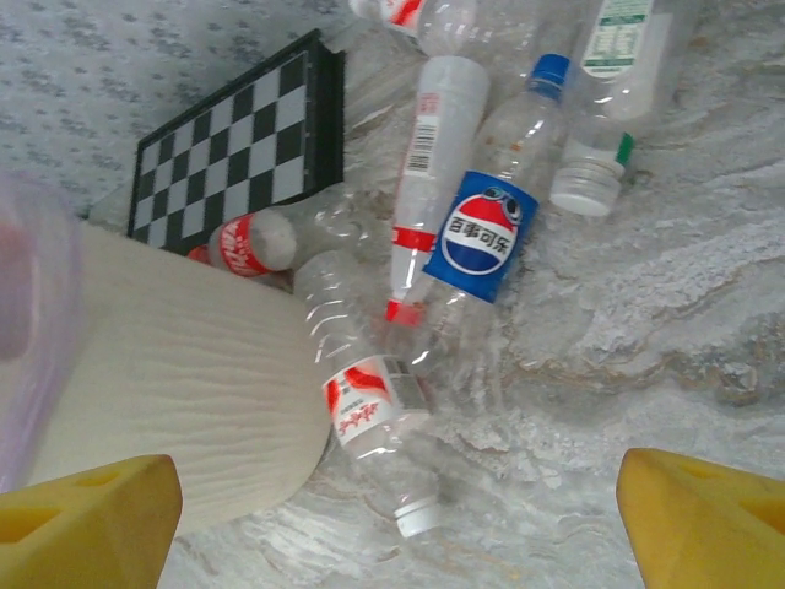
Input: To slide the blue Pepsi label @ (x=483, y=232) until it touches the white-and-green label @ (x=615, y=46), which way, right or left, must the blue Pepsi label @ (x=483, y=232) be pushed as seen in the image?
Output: Right
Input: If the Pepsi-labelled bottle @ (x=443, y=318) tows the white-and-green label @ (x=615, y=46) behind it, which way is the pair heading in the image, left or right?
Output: Left
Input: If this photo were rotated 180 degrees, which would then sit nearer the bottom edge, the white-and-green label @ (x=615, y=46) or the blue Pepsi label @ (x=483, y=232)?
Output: The white-and-green label
